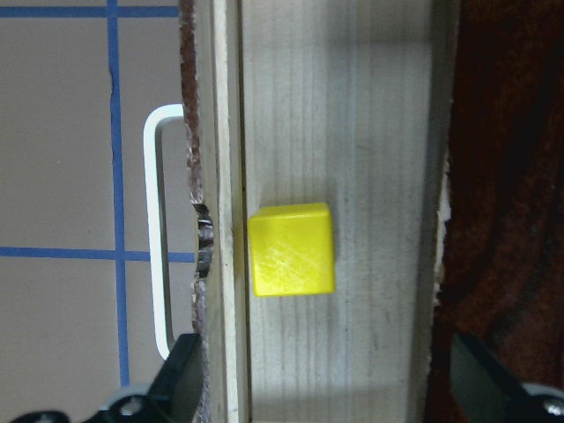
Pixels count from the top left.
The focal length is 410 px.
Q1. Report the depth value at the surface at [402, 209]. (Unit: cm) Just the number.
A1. 28.6

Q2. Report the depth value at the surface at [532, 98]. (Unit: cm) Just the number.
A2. 19.1

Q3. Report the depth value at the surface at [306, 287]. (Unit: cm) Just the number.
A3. 24.8

